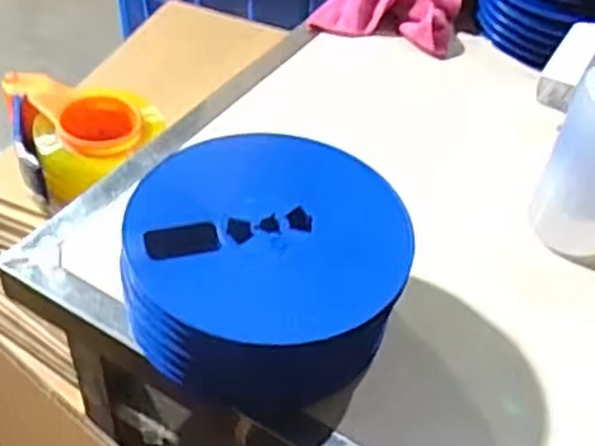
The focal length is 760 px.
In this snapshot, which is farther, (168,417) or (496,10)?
(496,10)

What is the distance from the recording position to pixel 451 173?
690mm

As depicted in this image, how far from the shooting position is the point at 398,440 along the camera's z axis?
0.485 meters

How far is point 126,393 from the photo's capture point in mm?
639

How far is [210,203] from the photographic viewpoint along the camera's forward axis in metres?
0.467

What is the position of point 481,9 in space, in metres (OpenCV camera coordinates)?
(0.192, -0.222, 0.818)

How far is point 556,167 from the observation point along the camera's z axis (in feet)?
1.897

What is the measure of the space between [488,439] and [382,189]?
6.84 inches

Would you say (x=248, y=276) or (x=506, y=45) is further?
(x=506, y=45)

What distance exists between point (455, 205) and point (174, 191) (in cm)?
29.3

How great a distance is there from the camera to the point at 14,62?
1.624m

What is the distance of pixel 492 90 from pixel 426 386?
0.345 meters

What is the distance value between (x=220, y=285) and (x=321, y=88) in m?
0.348

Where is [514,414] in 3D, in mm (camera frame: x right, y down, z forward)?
(140, 124, 484)

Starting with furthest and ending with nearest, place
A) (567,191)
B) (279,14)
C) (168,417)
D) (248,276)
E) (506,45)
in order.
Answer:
(279,14) > (506,45) > (168,417) > (567,191) > (248,276)

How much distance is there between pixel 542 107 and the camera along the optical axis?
713 millimetres

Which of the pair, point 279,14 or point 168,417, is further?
point 279,14

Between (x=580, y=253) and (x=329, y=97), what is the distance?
0.891 ft

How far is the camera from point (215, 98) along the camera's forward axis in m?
0.707

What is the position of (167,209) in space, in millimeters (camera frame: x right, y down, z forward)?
(-78, -8, 459)

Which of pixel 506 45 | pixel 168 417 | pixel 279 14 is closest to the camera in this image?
pixel 168 417

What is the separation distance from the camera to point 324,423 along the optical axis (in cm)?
47.6

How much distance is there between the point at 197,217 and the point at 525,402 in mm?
243
